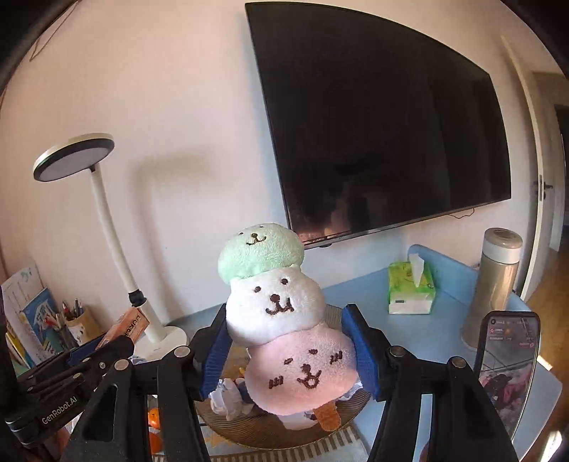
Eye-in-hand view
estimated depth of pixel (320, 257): 52.7 cm
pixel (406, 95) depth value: 34.2 cm
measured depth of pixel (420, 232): 57.1 cm
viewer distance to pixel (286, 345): 9.3 cm
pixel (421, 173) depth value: 40.2 cm
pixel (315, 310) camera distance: 10.5 cm
